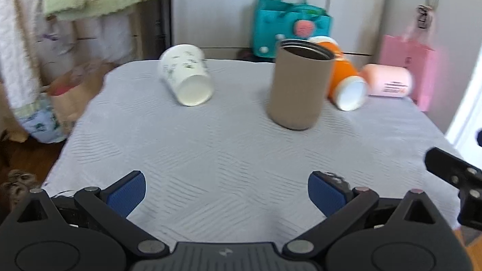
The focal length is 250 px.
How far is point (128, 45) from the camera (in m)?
1.036
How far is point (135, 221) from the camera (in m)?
0.199
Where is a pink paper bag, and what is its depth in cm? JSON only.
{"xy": [408, 53], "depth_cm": 83.6}
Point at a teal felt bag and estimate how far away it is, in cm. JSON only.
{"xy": [276, 16], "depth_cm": 84.5}
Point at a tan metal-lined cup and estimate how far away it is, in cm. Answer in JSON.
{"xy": [303, 70], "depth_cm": 27.6}
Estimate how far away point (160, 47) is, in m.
1.246
